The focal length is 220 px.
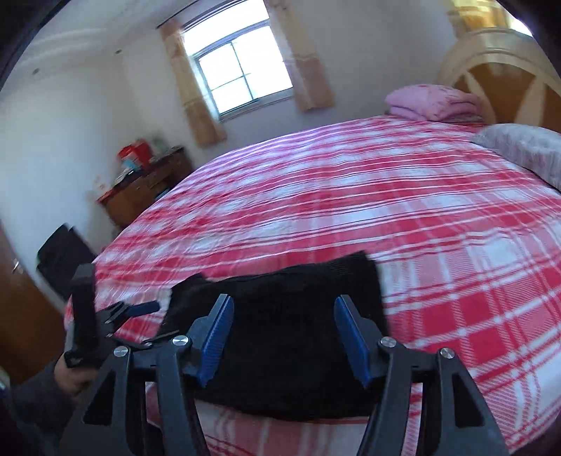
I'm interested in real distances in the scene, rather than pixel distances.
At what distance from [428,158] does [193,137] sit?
107.31 inches

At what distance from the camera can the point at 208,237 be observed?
48.0 centimetres

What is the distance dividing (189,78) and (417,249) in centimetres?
280.0

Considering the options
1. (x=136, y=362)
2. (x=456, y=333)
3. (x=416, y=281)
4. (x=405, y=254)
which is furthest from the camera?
(x=405, y=254)

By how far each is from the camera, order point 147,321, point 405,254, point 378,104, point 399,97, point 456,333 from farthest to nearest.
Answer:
point 378,104, point 399,97, point 147,321, point 405,254, point 456,333

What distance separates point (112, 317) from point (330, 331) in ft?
0.943

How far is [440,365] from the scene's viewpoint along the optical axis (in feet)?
0.173

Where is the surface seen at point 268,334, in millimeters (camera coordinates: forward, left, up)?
(185, 13, -86)

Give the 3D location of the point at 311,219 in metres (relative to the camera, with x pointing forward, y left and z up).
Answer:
(0.395, -0.054, 0.040)

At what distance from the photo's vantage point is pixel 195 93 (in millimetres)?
1932

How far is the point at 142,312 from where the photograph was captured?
0.264 meters

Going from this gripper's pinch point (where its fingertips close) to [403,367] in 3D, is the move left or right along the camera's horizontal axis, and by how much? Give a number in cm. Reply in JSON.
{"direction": "right", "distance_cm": 4.1}

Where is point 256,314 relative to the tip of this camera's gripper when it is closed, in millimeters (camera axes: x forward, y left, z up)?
(71, 27, -34)

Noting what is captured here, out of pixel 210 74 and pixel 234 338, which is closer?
pixel 234 338

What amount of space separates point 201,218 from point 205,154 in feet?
7.649

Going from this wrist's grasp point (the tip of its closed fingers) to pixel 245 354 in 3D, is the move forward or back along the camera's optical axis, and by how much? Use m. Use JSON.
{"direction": "forward", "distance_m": 0.048}

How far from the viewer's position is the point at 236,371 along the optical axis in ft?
0.555

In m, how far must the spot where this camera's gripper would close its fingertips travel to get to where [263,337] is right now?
0.078

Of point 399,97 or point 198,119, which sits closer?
point 399,97

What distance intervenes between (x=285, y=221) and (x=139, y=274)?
0.388 meters

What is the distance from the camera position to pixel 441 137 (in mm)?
553

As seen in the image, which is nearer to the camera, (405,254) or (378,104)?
(405,254)

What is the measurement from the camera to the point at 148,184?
194.2 cm

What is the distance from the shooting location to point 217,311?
0.102m

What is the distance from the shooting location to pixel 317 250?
0.305 m

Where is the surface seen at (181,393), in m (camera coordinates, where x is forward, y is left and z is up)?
(0.047, 0.030, -0.046)

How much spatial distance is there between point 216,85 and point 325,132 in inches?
74.99
